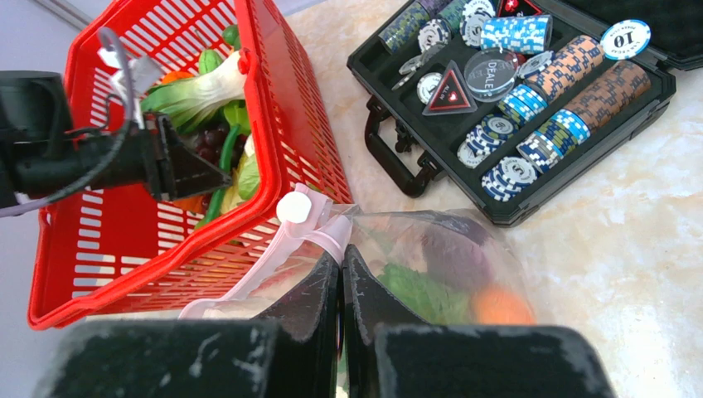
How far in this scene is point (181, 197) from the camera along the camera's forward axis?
1.410ft

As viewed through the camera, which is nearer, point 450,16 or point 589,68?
point 589,68

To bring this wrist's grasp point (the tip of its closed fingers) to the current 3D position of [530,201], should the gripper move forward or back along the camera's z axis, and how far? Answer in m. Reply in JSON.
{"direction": "forward", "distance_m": 0.205}

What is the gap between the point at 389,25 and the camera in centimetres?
49.7

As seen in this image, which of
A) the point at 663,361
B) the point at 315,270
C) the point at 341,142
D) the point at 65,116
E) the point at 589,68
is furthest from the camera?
the point at 341,142

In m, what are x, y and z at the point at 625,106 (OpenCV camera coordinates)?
(0.262, -0.091, 0.339)

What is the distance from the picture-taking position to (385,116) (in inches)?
18.88

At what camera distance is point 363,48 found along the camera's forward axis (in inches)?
20.45

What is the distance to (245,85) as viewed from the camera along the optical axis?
0.30 m

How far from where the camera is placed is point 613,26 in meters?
0.36

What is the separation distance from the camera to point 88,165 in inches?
13.94

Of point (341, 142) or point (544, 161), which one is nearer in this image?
point (544, 161)

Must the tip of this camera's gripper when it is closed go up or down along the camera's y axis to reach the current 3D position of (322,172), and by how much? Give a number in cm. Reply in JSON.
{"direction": "up", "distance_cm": 5.1}

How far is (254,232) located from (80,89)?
414mm

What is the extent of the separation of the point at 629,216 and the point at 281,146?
0.35 metres

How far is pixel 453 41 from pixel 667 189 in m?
0.28

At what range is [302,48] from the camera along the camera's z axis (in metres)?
0.60

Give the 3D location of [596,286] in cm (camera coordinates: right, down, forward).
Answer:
(24.1, 8.4, 34.8)

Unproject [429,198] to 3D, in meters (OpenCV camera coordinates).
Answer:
(0.100, -0.003, 0.456)

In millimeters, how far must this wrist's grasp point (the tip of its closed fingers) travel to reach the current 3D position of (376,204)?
342

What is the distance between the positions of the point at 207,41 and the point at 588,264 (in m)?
0.62

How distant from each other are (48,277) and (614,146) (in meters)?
0.60

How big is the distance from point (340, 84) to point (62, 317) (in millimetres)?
471

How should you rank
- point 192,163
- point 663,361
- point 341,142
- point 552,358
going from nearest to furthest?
point 552,358, point 663,361, point 192,163, point 341,142

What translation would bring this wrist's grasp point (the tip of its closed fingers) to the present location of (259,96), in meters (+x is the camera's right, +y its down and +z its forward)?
(-0.074, -0.109, 0.154)

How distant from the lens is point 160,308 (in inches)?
17.05

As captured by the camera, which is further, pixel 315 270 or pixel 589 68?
pixel 589 68
